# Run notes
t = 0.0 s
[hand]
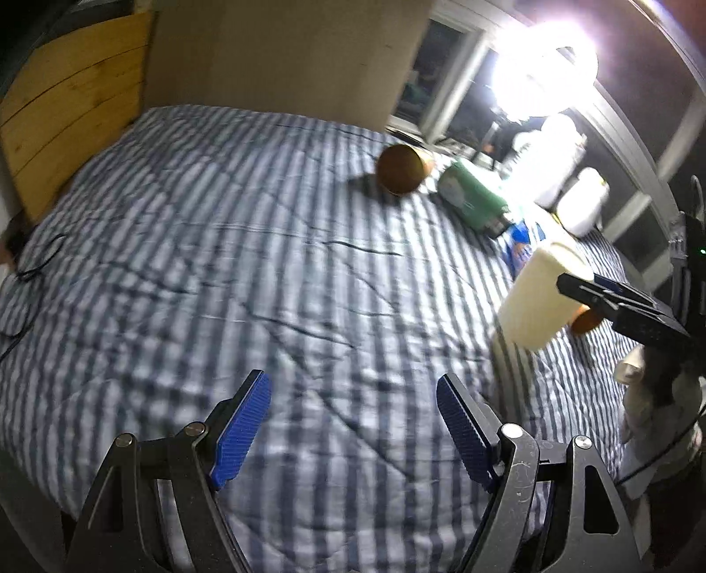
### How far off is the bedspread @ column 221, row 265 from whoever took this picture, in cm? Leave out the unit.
22.3

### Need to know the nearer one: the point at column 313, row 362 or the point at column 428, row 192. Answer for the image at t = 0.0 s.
point at column 313, row 362

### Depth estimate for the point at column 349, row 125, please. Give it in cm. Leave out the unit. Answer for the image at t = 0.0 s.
45.7

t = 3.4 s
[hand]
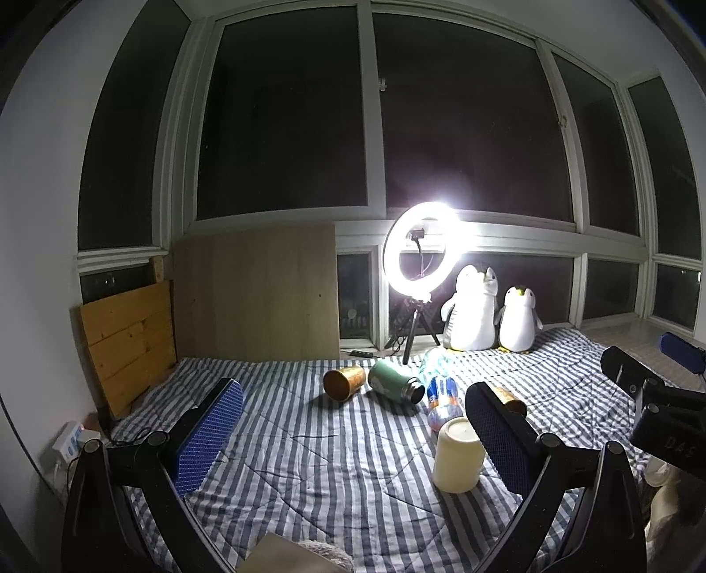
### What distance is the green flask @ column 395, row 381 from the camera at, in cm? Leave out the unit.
55.6

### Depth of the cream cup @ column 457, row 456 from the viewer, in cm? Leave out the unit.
29.7

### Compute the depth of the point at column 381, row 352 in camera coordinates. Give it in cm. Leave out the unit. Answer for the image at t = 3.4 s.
88.6

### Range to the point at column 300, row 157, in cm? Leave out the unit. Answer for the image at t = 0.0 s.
35.4

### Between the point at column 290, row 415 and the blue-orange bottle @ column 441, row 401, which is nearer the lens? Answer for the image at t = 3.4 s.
blue-orange bottle @ column 441, row 401

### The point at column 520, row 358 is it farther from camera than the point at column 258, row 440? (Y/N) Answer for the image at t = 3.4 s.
Y

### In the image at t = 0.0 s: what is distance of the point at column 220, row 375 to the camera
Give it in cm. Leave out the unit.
17.5

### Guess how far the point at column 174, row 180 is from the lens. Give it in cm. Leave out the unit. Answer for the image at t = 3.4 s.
75.8

